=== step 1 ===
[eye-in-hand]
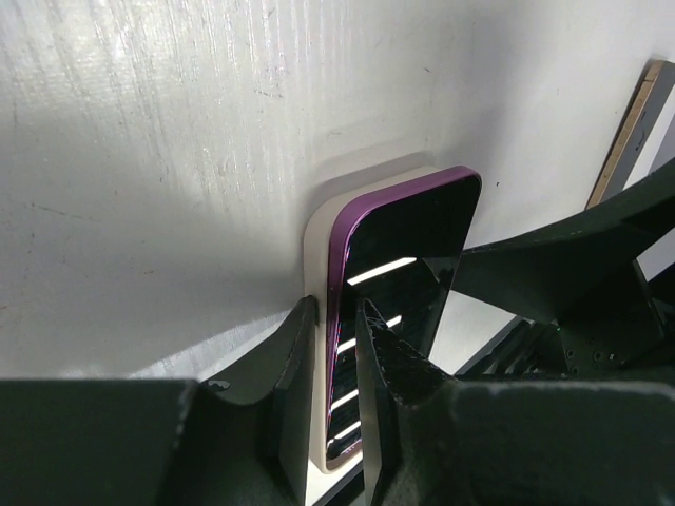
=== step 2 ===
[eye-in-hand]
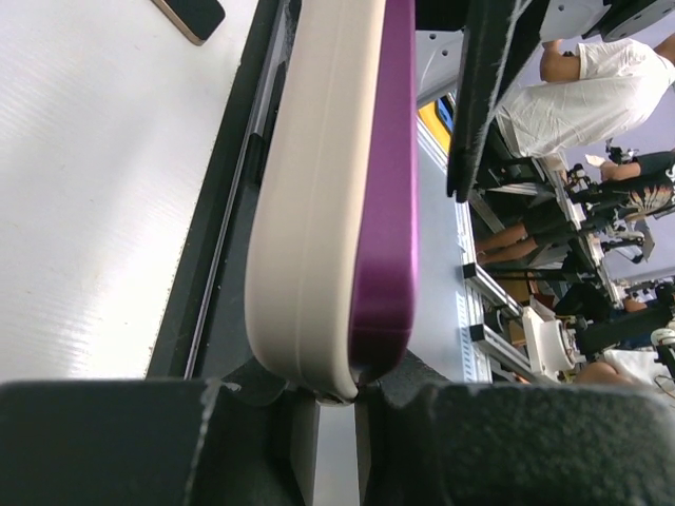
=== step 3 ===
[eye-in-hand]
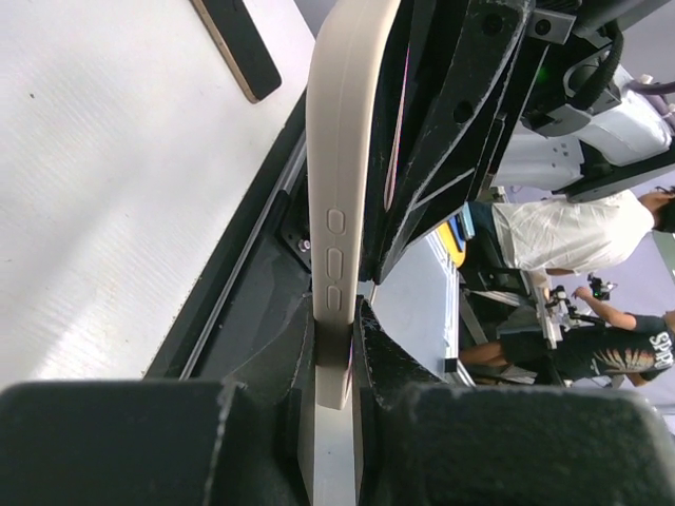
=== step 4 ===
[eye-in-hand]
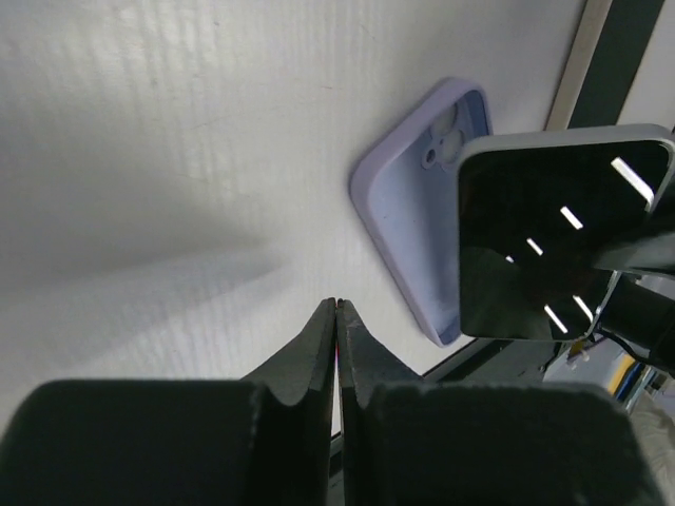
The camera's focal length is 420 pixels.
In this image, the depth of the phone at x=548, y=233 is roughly 168 mm.
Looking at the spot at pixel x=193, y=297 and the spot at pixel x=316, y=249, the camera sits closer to the spot at pixel x=193, y=297.
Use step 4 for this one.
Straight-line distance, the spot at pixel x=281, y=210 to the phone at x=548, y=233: 109 mm.
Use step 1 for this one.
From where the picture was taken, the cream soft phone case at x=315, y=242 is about 131 mm away.
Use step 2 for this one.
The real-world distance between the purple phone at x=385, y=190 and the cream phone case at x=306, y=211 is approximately 13 mm.
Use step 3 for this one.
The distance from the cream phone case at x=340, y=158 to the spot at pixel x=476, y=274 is 2127 mm.
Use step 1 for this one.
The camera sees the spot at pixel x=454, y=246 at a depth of 170 mm.
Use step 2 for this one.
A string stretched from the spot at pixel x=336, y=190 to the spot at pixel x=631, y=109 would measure 2107 mm.
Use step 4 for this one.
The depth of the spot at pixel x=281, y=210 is 148 mm.
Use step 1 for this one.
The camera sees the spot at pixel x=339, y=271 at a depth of 130 mm.
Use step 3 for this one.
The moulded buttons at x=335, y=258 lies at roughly 103 mm from the camera.
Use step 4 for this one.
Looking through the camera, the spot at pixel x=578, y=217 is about 159 mm away.
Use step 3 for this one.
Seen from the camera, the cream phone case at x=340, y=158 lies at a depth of 84 mm.
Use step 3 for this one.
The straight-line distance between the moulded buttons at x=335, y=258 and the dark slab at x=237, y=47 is 402 mm.
